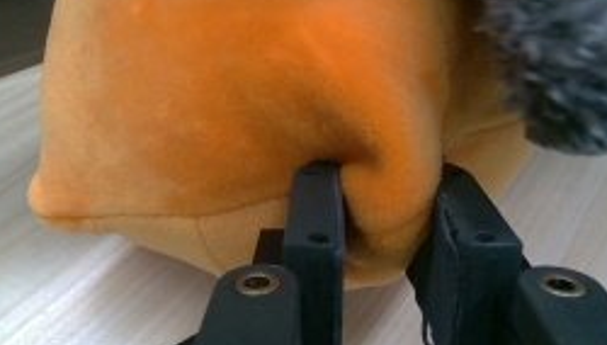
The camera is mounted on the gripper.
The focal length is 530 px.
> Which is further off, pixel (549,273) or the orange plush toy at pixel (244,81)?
The orange plush toy at pixel (244,81).
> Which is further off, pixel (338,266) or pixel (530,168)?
Pixel (530,168).
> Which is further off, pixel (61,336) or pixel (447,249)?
Pixel (61,336).
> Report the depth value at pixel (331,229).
Around 3.2 in.
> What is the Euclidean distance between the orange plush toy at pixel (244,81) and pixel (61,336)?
Around 4.1 in.
